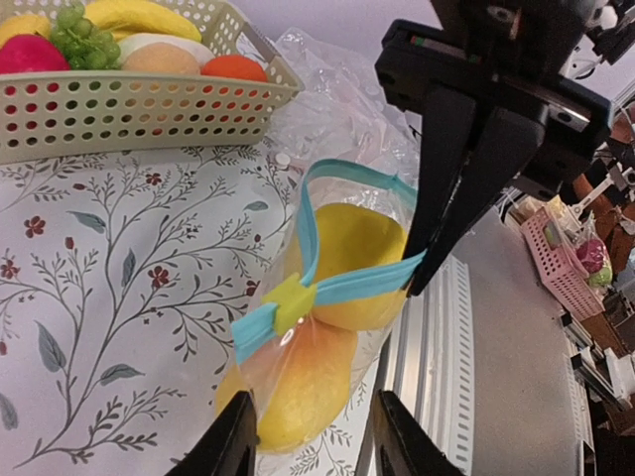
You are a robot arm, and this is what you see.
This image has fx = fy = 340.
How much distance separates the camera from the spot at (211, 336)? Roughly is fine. 21 centimetres
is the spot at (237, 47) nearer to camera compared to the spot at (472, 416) nope
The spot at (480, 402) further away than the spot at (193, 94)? yep
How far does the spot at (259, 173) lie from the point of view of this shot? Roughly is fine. 33 centimetres
